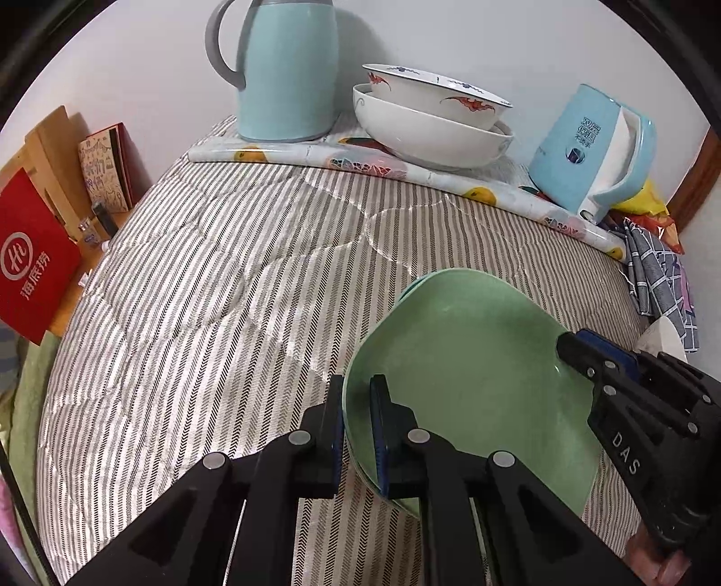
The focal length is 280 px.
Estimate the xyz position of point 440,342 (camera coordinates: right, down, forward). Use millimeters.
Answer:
(48, 17, 152)

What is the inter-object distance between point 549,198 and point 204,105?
578 millimetres

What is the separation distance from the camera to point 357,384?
116 millimetres

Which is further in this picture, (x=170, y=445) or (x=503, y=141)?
(x=503, y=141)

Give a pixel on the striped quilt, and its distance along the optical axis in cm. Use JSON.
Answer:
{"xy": [216, 293], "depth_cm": 17.7}

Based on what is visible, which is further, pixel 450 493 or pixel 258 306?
pixel 258 306

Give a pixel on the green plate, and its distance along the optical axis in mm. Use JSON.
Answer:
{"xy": [469, 383], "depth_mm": 149}

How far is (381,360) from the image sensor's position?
5.24 inches

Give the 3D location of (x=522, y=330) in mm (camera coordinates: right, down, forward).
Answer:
(106, 11, 155)

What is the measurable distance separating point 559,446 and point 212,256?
0.281m

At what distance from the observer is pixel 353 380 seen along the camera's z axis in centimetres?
11.4

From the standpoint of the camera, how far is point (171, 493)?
0.049 m

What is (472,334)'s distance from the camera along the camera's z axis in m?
0.158

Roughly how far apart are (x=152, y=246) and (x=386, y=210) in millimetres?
214

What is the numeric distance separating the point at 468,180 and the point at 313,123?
0.627 feet

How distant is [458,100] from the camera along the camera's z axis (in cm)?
18.7

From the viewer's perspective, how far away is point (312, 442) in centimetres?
7.5

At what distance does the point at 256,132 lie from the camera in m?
0.262
